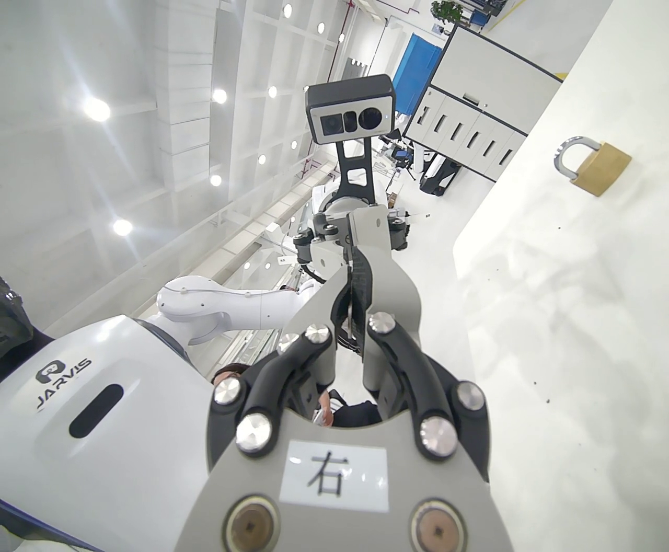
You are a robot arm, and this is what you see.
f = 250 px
which is nearer, the lock @ (599, 168) or the spot at (380, 67)
Answer: lock @ (599, 168)
Find which of the spot at (137, 479) and the spot at (378, 233) lies farther from the camera.
Answer: spot at (137, 479)
how much behind the spot at (618, 161) is the spot at (141, 358)
I need it in millimeters. Digits only.
Answer: 150
